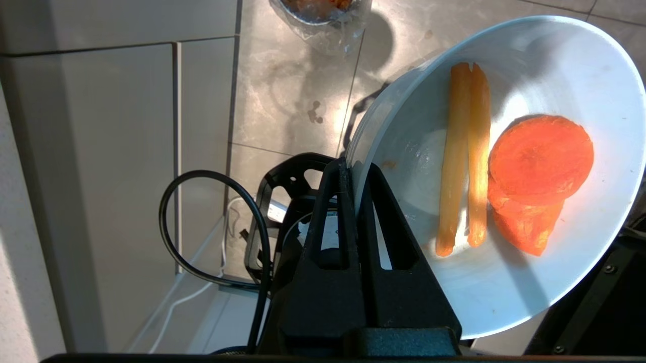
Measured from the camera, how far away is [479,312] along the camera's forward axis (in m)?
0.19

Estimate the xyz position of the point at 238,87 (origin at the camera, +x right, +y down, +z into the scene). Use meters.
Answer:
(-0.272, -0.316, 1.067)

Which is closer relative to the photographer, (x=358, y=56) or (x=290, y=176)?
(x=290, y=176)

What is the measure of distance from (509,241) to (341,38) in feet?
2.13

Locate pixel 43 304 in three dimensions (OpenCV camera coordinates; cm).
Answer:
(-34.1, 14.6, 40.1)

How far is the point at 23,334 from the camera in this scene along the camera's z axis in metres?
0.39

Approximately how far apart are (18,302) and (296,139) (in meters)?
0.85

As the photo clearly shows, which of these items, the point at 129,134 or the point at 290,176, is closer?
the point at 290,176

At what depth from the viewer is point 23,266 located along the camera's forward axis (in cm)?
36.2

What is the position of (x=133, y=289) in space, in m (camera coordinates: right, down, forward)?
(-0.380, 0.209, 0.659)

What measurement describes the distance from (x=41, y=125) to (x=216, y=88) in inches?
20.88

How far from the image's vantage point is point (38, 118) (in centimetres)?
36.7

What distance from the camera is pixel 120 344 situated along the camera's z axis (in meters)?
0.65

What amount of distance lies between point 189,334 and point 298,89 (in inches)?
33.62

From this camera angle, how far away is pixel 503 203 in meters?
0.20

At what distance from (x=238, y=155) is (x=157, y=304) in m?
0.56

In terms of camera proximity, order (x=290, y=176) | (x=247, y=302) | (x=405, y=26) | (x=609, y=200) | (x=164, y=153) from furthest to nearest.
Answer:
(x=247, y=302), (x=405, y=26), (x=164, y=153), (x=290, y=176), (x=609, y=200)

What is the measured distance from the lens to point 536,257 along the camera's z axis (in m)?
0.20

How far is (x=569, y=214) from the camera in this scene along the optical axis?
0.20 m

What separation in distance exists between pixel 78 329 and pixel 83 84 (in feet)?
1.22

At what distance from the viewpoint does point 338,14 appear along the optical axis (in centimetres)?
72.9

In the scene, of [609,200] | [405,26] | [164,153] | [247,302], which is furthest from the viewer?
[247,302]

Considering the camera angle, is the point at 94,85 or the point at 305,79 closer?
the point at 94,85
